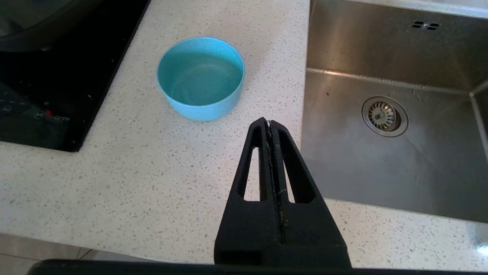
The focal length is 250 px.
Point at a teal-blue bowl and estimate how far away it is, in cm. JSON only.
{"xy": [200, 78], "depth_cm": 38.0}
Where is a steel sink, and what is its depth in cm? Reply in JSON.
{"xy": [385, 115], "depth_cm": 53.6}
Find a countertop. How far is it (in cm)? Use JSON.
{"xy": [114, 183], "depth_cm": 32.3}
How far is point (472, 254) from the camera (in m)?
0.289
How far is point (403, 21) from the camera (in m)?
0.454
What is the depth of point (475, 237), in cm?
29.5
